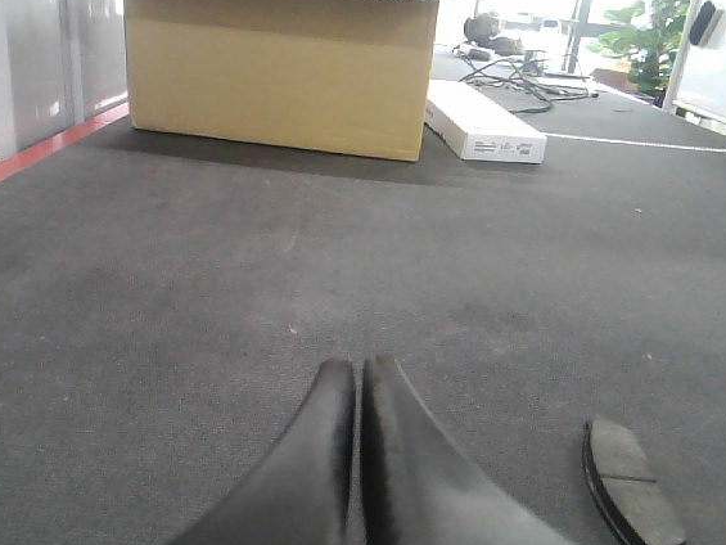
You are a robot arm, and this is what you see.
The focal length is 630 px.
the point at 319,438 camera distance:
9.2 cm.
the point at 628,145 camera distance:
127.0 cm.
the point at 433,310 camera distance:
53.6 cm.
the point at 436,386 camera distance:
43.6 cm.
the point at 293,397 camera distance:
40.8 cm.
the point at 44,373 camera distance:
40.7 cm.
the point at 100,48 observed depth:
108.5 cm.
the point at 319,438 distance from the point at 100,48:
116.4 cm.
